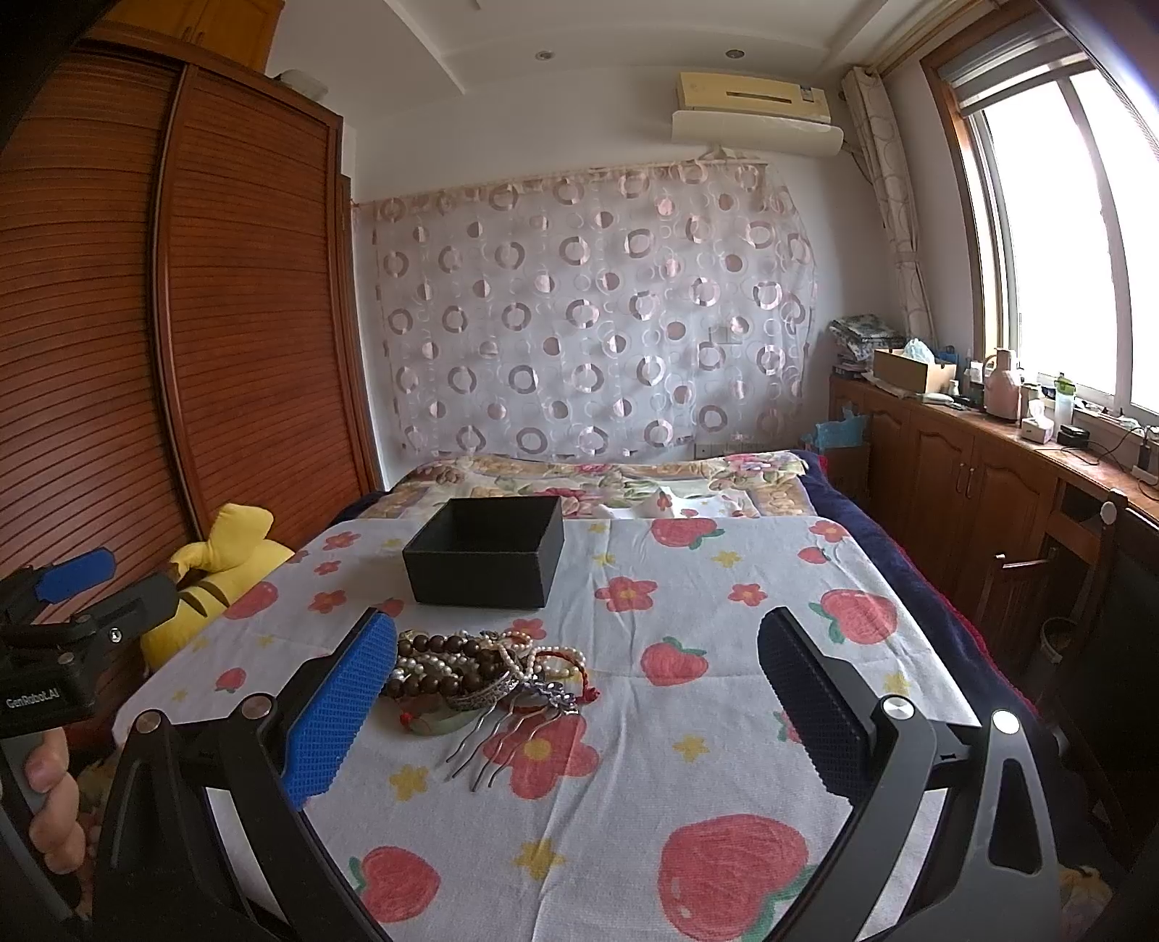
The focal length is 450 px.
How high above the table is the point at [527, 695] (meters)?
Its height is 0.000 m.
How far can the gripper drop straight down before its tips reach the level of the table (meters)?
I'd estimate 0.151 m.
